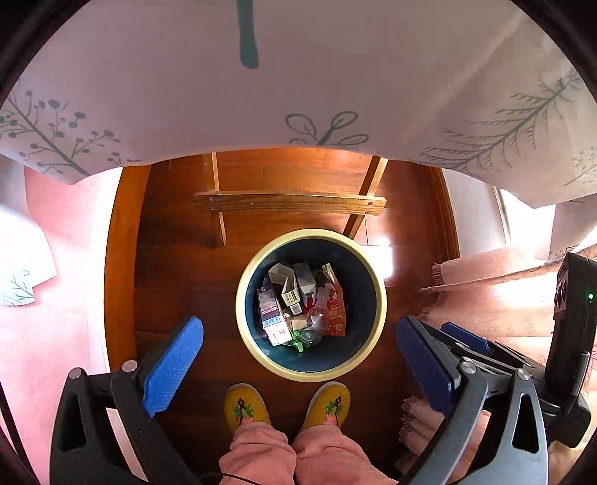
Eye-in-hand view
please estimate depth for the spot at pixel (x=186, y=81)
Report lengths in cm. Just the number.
5.0
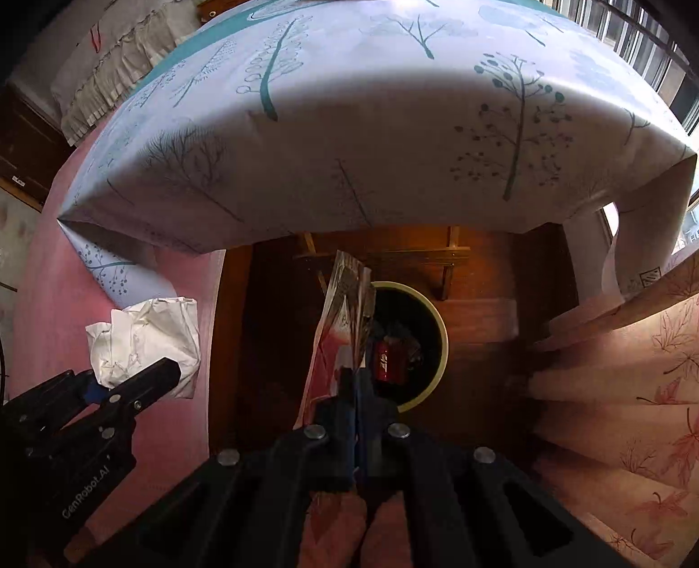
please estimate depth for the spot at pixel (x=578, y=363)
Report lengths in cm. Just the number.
38.9
